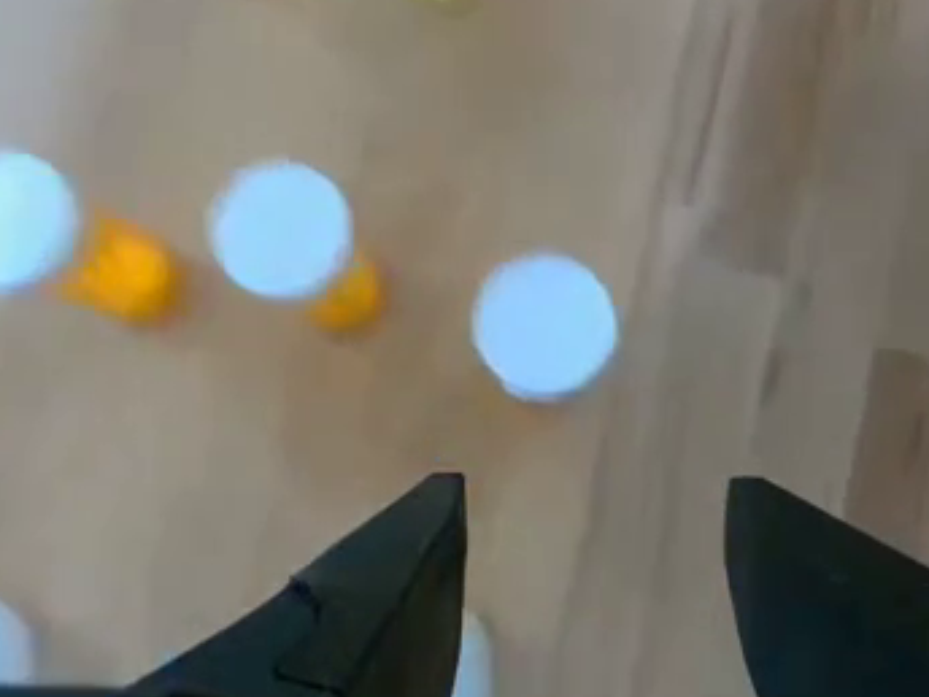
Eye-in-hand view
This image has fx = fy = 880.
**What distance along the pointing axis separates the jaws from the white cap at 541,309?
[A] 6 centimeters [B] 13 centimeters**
A

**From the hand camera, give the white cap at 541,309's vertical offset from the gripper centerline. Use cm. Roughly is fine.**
Up: 1 centimeter.

